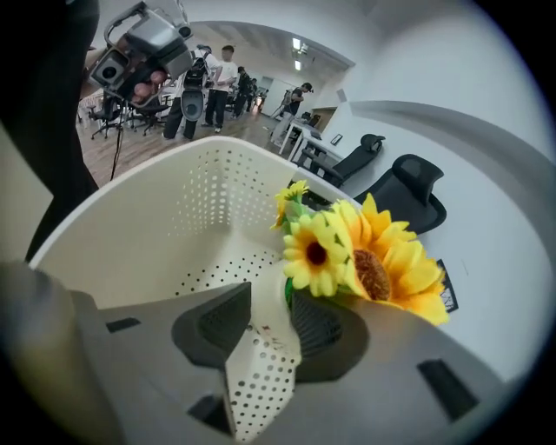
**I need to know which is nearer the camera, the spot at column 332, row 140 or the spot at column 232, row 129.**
spot at column 332, row 140

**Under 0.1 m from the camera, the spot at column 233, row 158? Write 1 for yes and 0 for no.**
0

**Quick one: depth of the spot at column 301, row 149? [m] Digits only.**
1.37

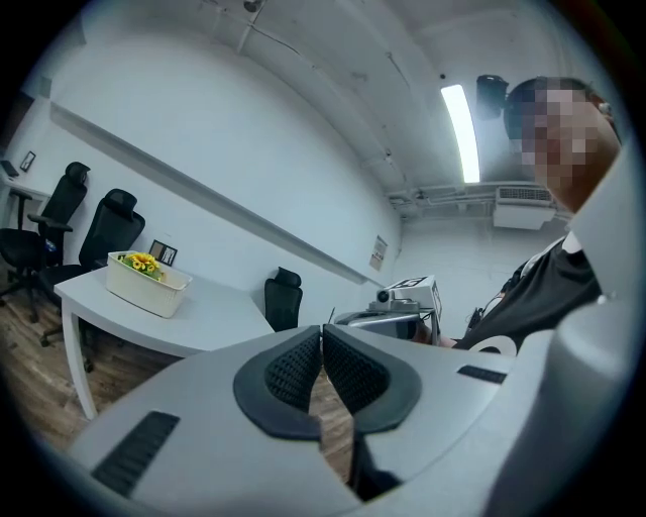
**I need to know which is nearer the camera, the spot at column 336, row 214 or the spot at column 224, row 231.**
spot at column 224, row 231

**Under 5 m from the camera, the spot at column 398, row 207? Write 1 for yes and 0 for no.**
1

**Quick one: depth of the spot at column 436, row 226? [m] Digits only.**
2.46

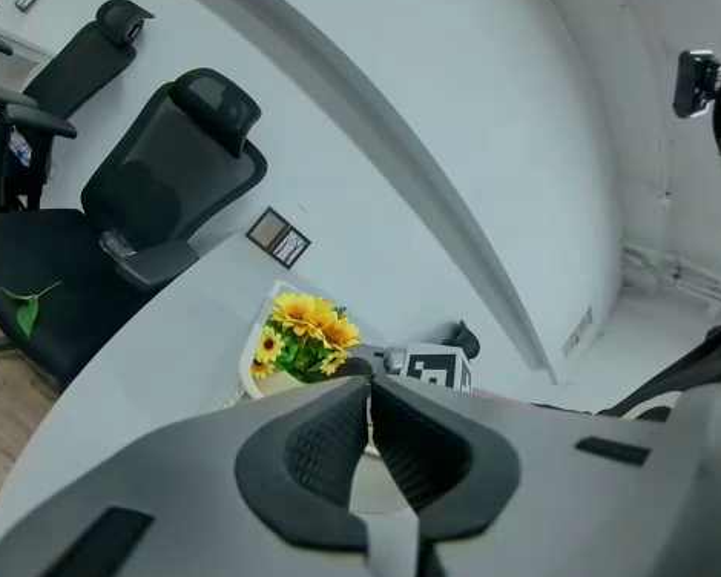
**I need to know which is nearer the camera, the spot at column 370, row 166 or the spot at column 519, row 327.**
spot at column 370, row 166

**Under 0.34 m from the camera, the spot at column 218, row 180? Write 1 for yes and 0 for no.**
0

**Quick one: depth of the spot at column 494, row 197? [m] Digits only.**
0.91

